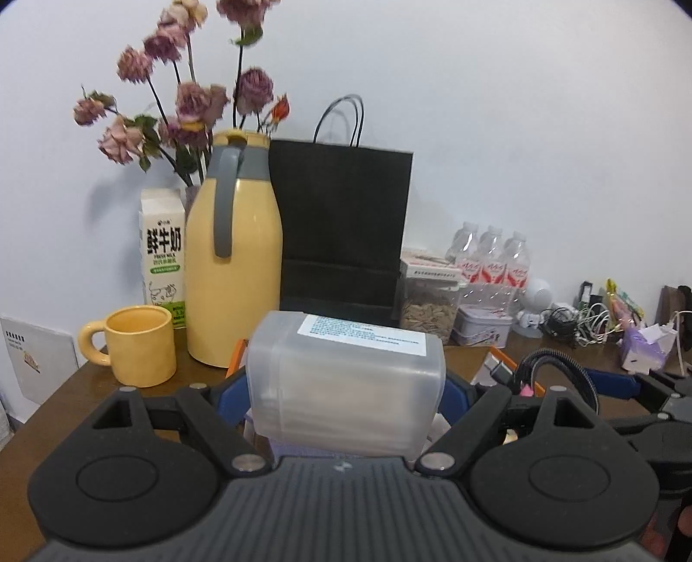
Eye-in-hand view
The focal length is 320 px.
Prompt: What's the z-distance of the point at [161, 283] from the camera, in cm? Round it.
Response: It's about 46 cm away.

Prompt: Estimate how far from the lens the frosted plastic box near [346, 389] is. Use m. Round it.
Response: The frosted plastic box near [346, 389] sits about 0.11 m away.

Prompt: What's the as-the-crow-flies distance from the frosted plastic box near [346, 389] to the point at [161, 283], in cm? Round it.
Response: approx 46 cm

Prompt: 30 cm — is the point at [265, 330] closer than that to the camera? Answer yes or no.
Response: yes

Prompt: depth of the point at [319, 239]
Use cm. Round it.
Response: I'd say 53 cm.

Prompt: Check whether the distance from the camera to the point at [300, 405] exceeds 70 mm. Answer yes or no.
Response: yes

